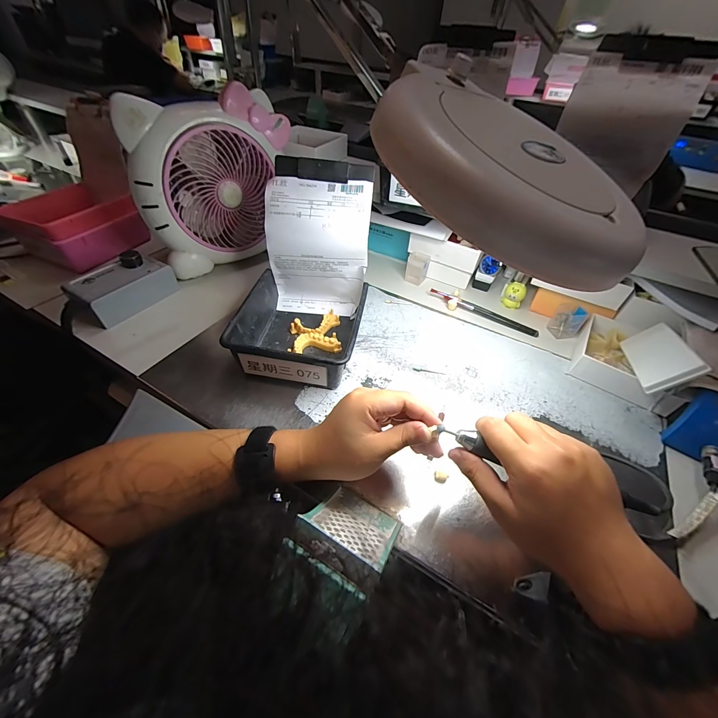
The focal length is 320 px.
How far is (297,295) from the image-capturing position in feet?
1.75

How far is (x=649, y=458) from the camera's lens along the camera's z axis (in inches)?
15.11

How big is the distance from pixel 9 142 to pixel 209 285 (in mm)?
1147

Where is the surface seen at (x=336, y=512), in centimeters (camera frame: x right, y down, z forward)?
(-2.1, 14.6, 30.3)

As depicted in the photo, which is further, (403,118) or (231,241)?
(231,241)

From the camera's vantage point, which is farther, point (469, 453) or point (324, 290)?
point (324, 290)

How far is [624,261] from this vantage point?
0.21 meters

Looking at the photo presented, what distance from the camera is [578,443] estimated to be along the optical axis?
0.821 feet

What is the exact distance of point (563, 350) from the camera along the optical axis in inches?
19.92

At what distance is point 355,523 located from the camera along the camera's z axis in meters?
0.30

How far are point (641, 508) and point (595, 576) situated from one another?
13.0 centimetres

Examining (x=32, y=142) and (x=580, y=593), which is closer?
(x=580, y=593)

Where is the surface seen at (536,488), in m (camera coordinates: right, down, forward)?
(0.127, 0.092, 0.226)

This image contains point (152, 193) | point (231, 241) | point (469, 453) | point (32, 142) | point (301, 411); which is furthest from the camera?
point (32, 142)

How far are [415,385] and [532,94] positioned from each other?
77.29 inches

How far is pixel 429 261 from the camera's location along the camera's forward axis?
1.985 feet

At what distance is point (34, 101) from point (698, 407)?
1.91 meters

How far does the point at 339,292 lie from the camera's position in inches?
20.40

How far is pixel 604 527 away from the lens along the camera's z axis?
0.717 ft

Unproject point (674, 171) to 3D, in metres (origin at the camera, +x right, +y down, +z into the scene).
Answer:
(1.041, -0.619, 1.043)

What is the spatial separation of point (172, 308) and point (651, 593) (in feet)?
2.12

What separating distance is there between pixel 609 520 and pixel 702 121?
6.805 ft

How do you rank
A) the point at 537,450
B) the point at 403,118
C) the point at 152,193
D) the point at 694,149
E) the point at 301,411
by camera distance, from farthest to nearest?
the point at 694,149 > the point at 152,193 > the point at 301,411 > the point at 537,450 > the point at 403,118
